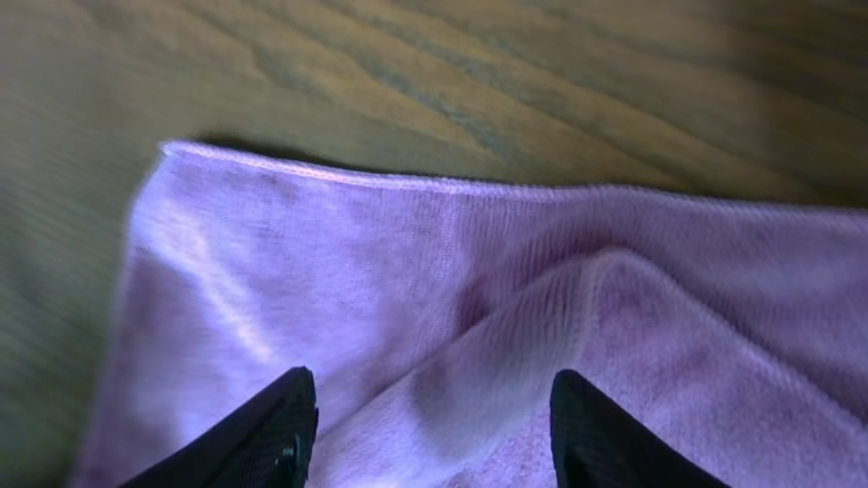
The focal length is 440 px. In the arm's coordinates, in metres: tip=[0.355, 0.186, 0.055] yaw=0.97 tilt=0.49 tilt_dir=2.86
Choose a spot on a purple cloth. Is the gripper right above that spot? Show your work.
Purple cloth: pixel (438, 289)
Where the gripper would land: (460, 344)
Offset right in the image ≈ -0.009 m
Offset up in the image ≈ 0.020 m
Image right, in the arm's axes = (cos(yaw), sin(yaw)) = (cos(0.97), sin(0.97)) = (0.565, 0.825)
Image up, in the arm's axes = (-sin(yaw), cos(yaw)) = (-0.825, 0.565)
Move = offset right × image right + offset up × image up = -0.009 × (0.565, 0.825) + 0.020 × (-0.825, 0.565) = (-0.022, 0.004) m
Goal = tip + move = (0.355, 0.186) + (-0.022, 0.004) = (0.333, 0.190) m
Length of the move = √((-0.022)² + 0.004²) = 0.022 m
Lined up (within 0.02 m)? 0.022 ≥ 0.02, so no
